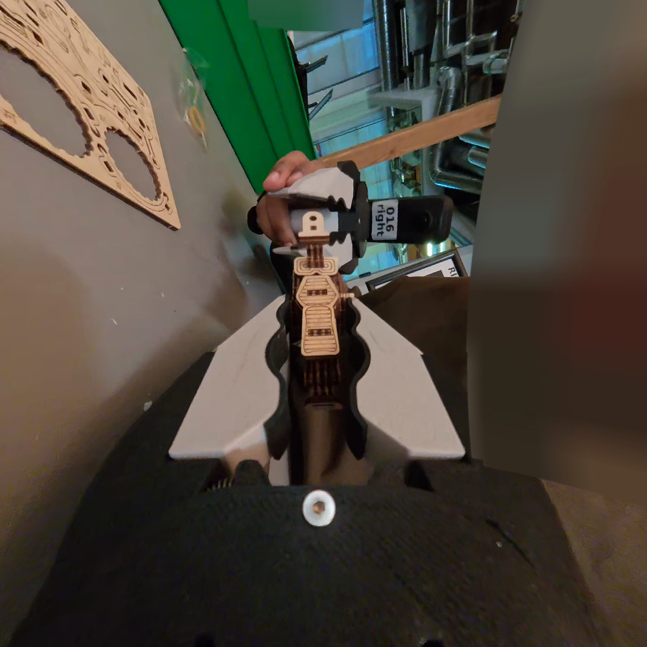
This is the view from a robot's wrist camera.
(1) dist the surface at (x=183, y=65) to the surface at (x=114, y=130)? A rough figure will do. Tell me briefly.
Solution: About 20 cm, straight-line.
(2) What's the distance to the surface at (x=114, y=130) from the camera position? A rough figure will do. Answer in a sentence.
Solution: The depth is 13 cm.
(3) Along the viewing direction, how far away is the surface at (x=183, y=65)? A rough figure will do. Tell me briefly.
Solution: Approximately 26 cm.
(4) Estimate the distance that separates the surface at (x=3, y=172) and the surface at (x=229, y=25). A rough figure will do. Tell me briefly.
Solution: Approximately 30 cm.
